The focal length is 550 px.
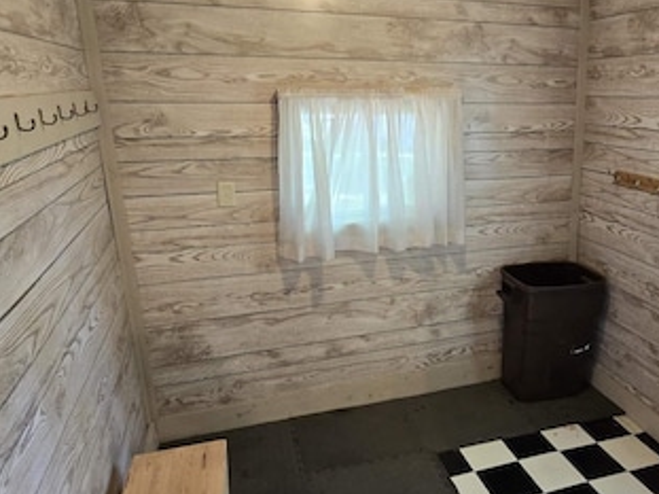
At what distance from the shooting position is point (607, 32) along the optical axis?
2.46 m

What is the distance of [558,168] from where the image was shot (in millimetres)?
2767

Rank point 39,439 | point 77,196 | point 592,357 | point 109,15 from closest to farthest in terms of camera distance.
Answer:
point 39,439
point 77,196
point 109,15
point 592,357

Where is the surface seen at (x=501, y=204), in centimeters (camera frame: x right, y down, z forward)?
(93, -23, 278)

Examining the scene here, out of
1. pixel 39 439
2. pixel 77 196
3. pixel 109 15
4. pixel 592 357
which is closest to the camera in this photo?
pixel 39 439

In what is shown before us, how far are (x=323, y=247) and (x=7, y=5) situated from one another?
1454 millimetres

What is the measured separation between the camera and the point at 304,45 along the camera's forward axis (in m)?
2.45

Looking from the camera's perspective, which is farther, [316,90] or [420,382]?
[420,382]

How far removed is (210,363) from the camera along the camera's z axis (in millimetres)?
2779

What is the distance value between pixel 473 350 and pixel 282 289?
3.70 ft

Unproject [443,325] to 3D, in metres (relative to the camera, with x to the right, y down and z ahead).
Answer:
(0.65, 0.43, 2.92)

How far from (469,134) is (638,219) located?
0.93 m

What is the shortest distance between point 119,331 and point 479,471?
5.30ft

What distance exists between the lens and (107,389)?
2028 mm

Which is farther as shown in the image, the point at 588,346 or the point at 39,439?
the point at 588,346

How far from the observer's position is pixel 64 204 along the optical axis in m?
1.79

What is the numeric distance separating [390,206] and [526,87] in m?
0.94

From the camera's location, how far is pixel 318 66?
97.6 inches

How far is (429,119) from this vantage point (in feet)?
8.31

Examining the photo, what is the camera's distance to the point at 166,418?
9.27 ft

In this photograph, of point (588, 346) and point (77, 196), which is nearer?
point (77, 196)

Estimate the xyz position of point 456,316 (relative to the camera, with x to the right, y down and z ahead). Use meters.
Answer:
(0.72, 0.38, 2.92)

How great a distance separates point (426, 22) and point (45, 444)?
84.9 inches
